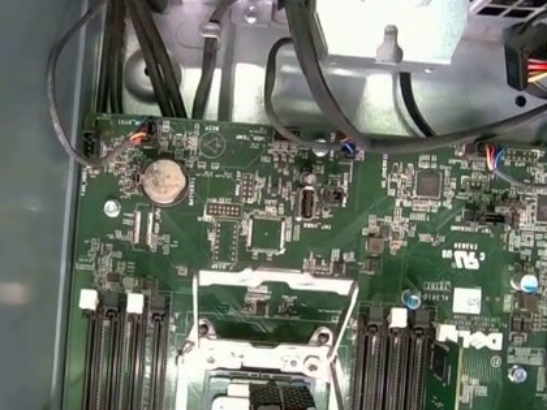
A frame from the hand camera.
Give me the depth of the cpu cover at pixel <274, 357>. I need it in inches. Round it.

about 9 inches

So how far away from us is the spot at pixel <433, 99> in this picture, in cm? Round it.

about 26 centimetres

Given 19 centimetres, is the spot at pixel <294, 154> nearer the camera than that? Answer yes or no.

no

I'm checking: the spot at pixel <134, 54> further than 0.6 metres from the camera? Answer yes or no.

no

